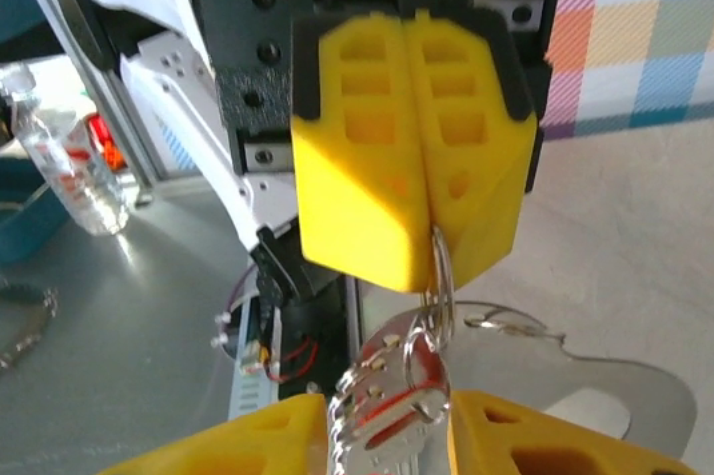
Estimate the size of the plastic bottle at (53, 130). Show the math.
Actual span: about 23.2 cm
Endpoints: (10, 66), (119, 229)
Span in pixels = sqrt((119 - 10)^2 + (229 - 66)^2) = 196 px
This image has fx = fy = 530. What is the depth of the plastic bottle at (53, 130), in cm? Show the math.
Distance from the camera = focal length * actual span / span in pixels = 530 * 23.2 / 196 = 62.7 cm
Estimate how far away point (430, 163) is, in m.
0.098
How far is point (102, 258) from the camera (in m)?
0.677
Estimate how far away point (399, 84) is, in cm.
10.9
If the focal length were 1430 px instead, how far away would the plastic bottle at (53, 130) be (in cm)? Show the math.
Distance from the camera = focal length * actual span / span in pixels = 1430 * 23.2 / 196 = 169.3 cm
